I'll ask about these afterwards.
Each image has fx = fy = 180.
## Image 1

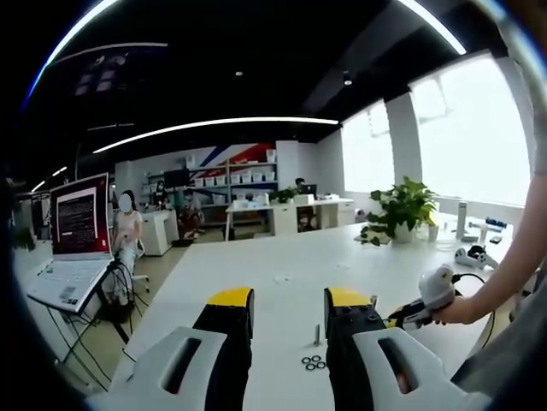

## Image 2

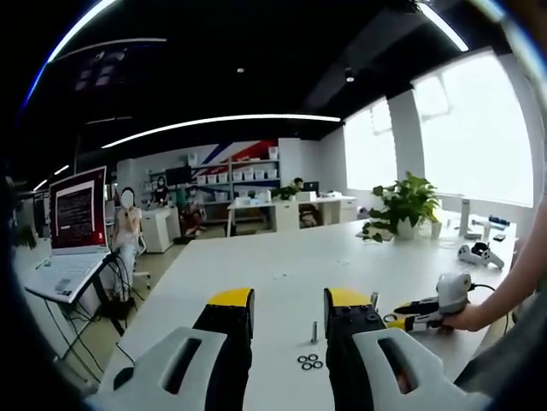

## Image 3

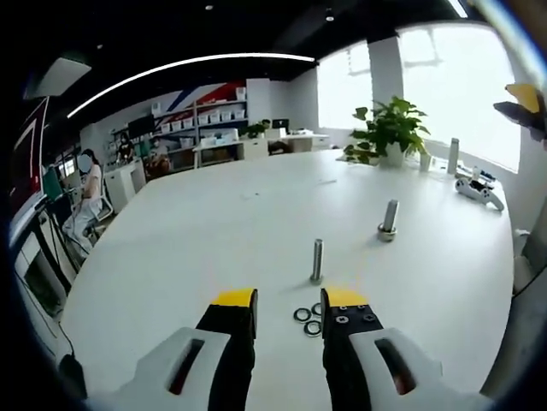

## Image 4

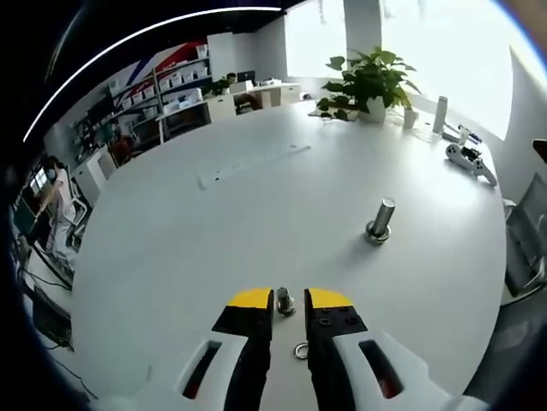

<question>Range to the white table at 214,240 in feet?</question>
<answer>~0.9 ft.</answer>
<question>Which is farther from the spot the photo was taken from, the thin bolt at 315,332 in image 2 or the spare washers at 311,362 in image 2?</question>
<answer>The thin bolt.</answer>
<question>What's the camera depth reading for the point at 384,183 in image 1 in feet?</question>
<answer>~10.1 ft.</answer>
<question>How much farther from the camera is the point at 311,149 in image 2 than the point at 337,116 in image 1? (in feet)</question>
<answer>3.1 ft.</answer>
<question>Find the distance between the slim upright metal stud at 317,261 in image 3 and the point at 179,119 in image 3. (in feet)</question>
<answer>~17.9 ft.</answer>
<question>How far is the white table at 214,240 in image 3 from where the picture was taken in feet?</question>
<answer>~1.0 ft.</answer>
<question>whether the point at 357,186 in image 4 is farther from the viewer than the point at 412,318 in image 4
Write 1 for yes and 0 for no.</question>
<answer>1</answer>
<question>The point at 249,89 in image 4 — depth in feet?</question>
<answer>~8.1 ft.</answer>
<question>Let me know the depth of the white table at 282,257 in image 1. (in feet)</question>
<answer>~2.8 ft.</answer>
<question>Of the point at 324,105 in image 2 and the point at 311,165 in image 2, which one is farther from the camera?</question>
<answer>The point at 311,165 in image 2.</answer>
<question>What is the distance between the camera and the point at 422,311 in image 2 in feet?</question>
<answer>~0.9 ft.</answer>
